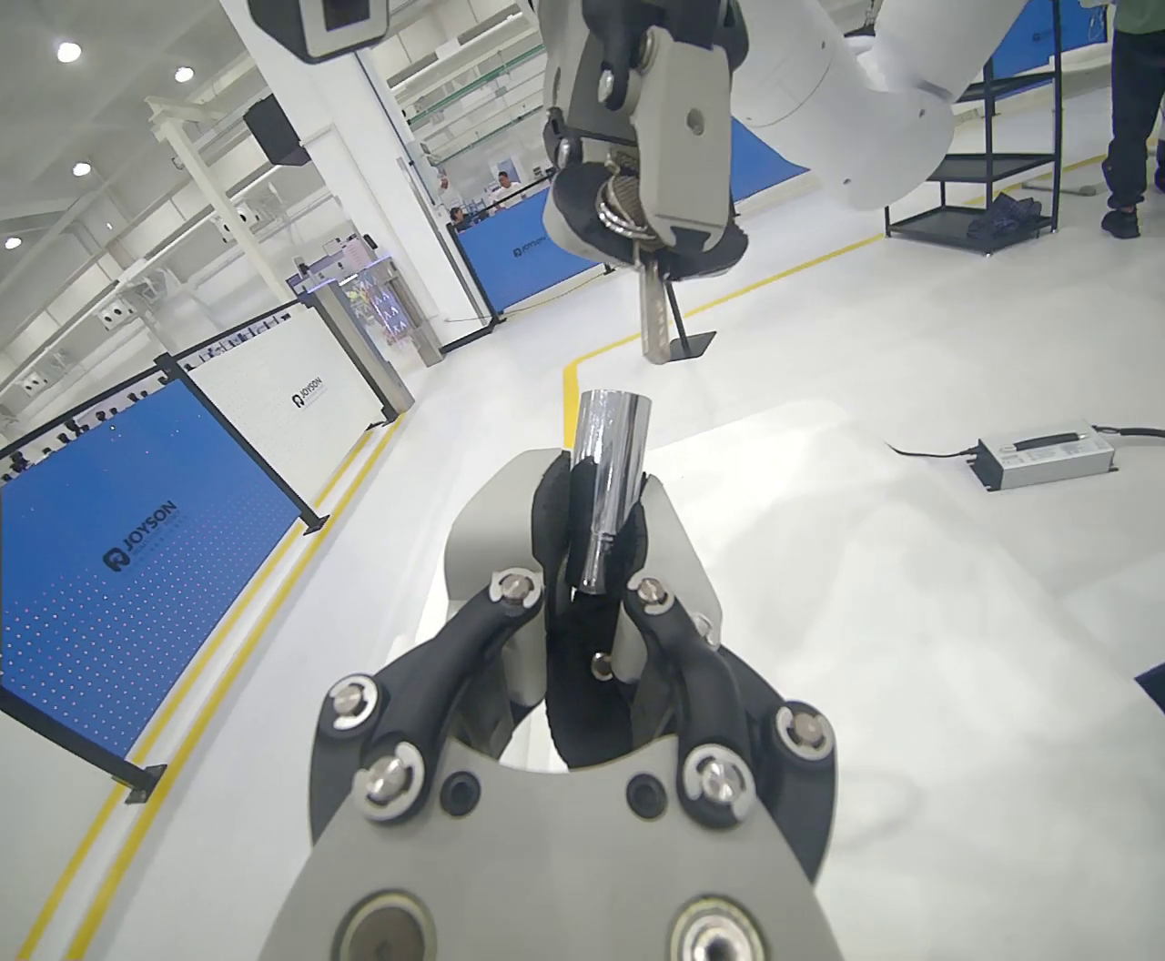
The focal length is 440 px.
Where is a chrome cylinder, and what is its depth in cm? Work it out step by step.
Location: (612, 419)
Edges: (593, 594), (616, 391)
Apparent span = √((616 − 593)² + (594 − 391)²) = 204 px
True span ≈ 5.0 cm
Distance = focal length × true span / apparent span = 440 × 5.0 / 204 = 10.8 cm
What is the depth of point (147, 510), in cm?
179.9
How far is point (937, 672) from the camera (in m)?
0.29
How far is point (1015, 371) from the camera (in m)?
1.30
